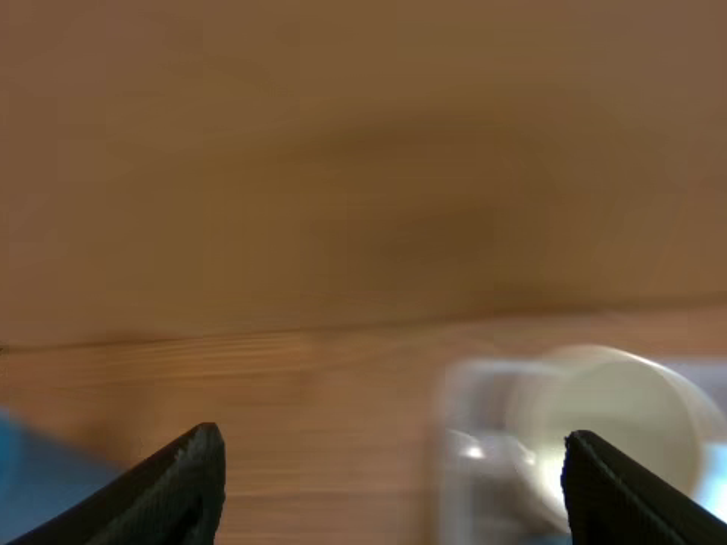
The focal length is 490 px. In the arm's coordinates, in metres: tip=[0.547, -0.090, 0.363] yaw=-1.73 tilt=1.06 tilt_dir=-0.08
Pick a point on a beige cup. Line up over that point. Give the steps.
Beige cup: at (608, 412)
Where the gripper would land: below the picture
Gap right in the picture ≈ 0.086 m
Gap up in the picture ≈ 0.057 m
Picture right, in the arm's axes = (cos(yaw), sin(yaw)) = (cos(-1.73), sin(-1.73)) = (-0.159, -0.987)
Picture up, in the arm's axes = (-sin(yaw), cos(yaw)) = (0.987, -0.159)
Move = gap right × picture right + gap up × picture up = 0.086 × (-0.159, -0.987) + 0.057 × (0.987, -0.159) = (0.043, -0.094) m
Goal = tip + move = (0.547, -0.090) + (0.043, -0.094) = (0.590, -0.184) m
Length of the move = √(0.043² + (-0.094)²) = 0.103 m
Lined up to begin with (within 0.02 m)? 0.103 ≥ 0.02, so no
